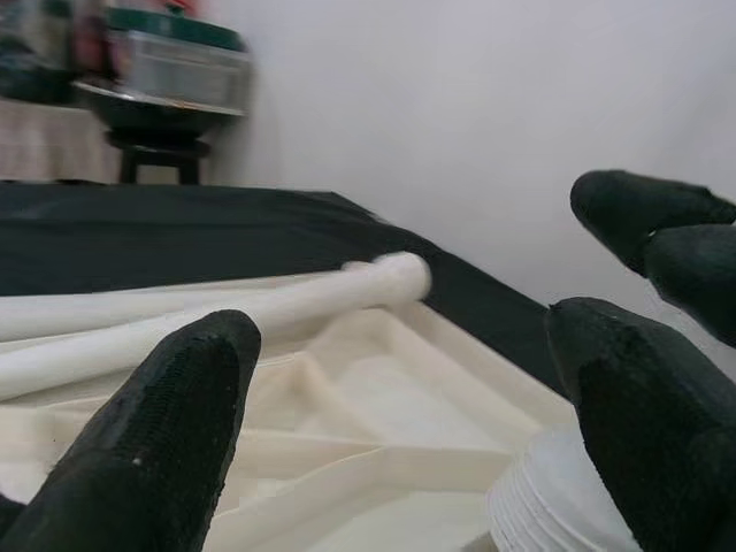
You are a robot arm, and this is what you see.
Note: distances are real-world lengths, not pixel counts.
### How far is the spot at pixel (611, 466) from the spot at pixel (109, 102)?
About 126.8 centimetres

### Who's closer to the camera, the spot at pixel (611, 466) or the spot at pixel (328, 478)?
The spot at pixel (611, 466)

### camera to the spot at pixel (109, 102) distance pls
About 107.6 centimetres

### The spot at pixel (642, 489) or the spot at pixel (66, 354), farther from camera?
The spot at pixel (66, 354)

### Range to the spot at pixel (416, 93)?
About 79.2 centimetres

### So how far away from us is the spot at pixel (481, 422) in this picture?
About 34.4 centimetres

